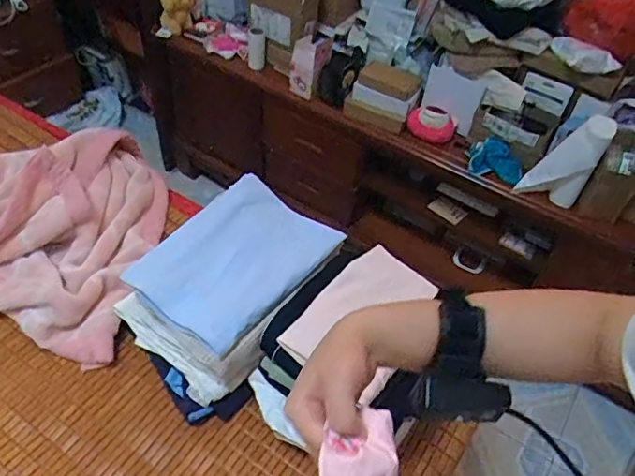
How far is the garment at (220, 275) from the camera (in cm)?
94.2
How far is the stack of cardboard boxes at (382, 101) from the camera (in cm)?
139.7
